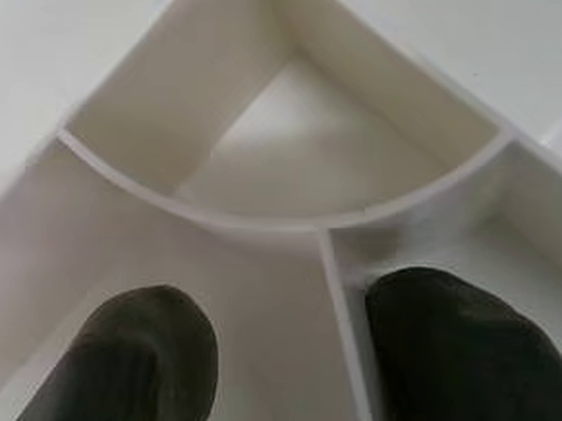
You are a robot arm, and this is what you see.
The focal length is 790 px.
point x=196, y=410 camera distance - 8 cm
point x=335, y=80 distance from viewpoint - 12 cm
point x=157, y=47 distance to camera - 10 cm
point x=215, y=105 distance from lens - 12 cm
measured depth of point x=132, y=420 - 6 cm
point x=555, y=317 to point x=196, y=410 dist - 5 cm
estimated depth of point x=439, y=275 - 9 cm
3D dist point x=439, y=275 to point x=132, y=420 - 4 cm
